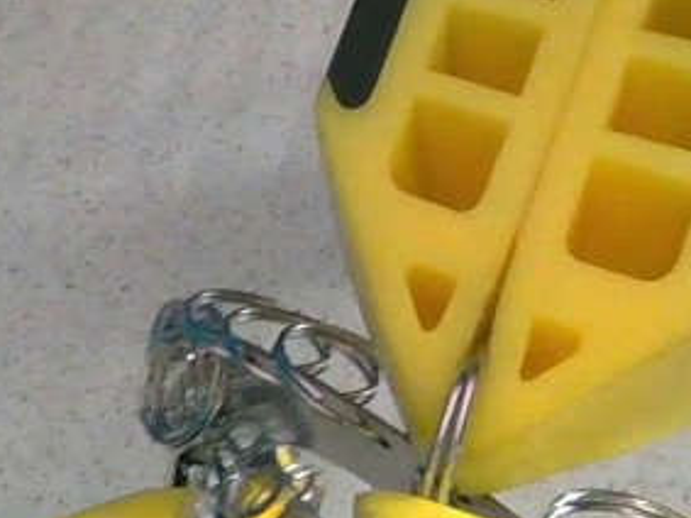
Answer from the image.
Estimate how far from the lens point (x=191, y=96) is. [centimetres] 53.9 centimetres
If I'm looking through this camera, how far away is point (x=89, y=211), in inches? 19.9 inches
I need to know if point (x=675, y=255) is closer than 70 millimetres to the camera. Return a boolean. false
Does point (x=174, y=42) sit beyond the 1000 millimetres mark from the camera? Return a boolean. false
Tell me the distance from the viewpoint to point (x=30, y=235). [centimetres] 50.2 centimetres
